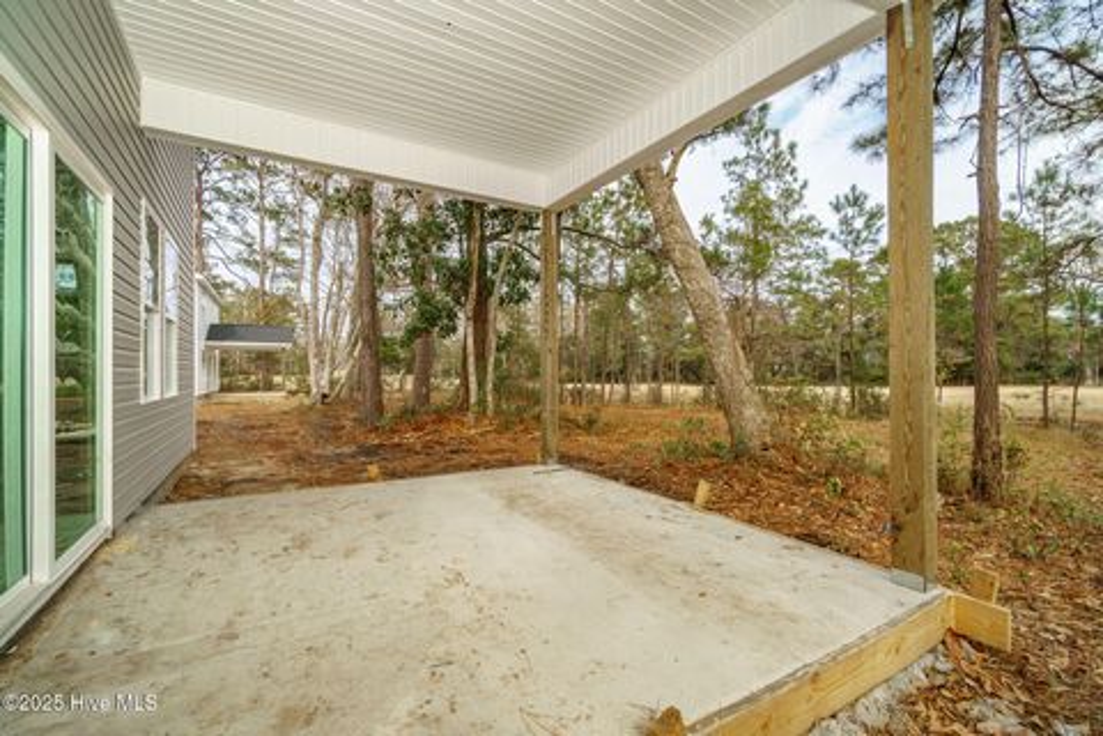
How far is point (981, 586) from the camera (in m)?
2.309
